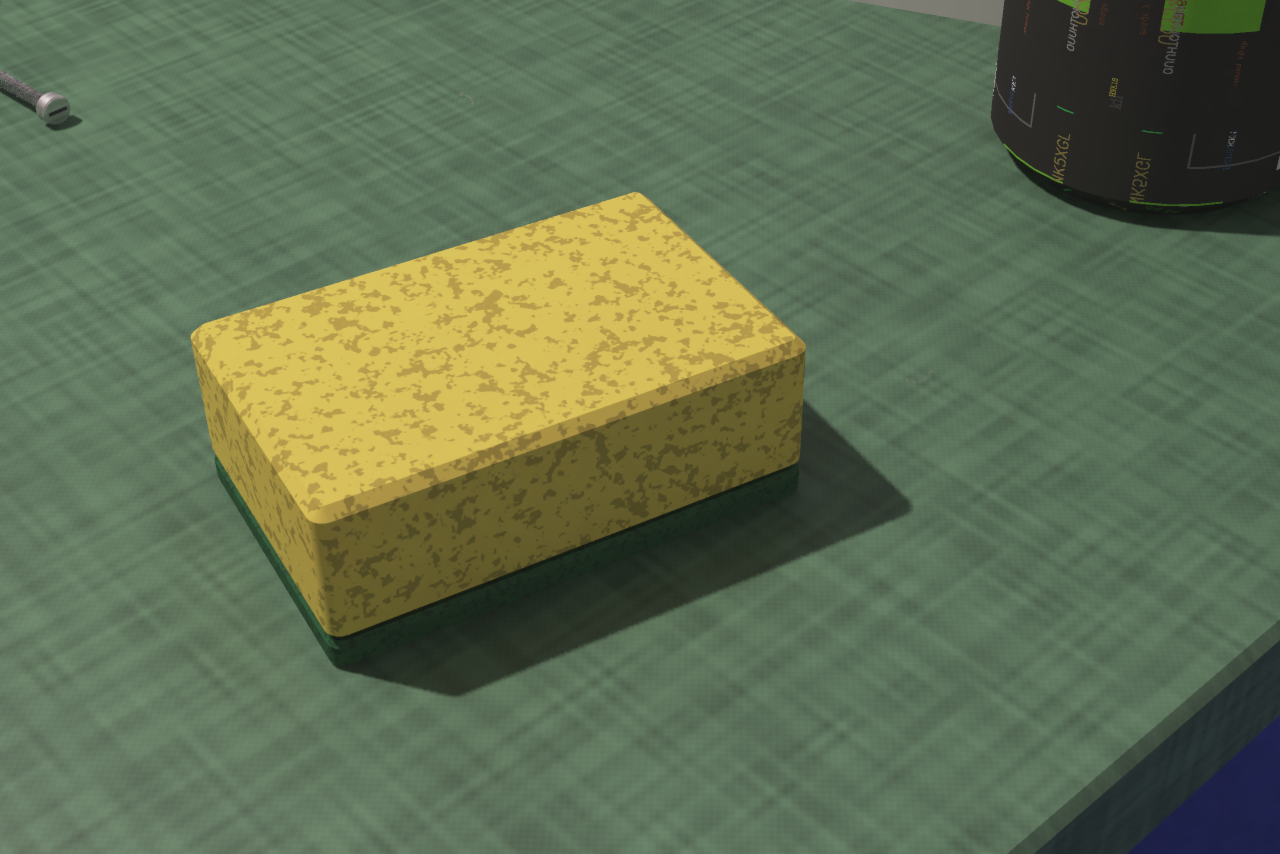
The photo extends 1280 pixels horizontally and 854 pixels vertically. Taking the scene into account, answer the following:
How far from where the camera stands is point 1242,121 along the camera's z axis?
0.410 meters

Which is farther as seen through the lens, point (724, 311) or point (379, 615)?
point (724, 311)

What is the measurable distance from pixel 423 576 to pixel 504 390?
0.114 ft

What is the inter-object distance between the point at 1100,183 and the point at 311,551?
0.211 meters

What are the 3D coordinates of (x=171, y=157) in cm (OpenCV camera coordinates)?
(-11.3, -6.5, 45.4)

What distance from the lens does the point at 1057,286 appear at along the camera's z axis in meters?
0.408

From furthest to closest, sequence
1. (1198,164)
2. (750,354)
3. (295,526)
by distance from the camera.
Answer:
(1198,164) > (750,354) > (295,526)

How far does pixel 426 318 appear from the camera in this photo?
34.0cm

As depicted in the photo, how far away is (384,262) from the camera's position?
0.418 metres

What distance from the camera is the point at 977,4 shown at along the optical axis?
1.651 ft

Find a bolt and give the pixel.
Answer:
[44, 103]

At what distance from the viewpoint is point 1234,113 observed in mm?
408

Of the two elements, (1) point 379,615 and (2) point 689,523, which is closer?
(1) point 379,615

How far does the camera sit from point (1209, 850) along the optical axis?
1453 millimetres

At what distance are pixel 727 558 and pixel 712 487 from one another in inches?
0.52

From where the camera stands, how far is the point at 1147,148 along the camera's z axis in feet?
1.358

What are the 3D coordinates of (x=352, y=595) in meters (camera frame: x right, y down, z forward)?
(-0.048, 0.028, 0.311)

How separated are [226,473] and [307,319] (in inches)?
1.40
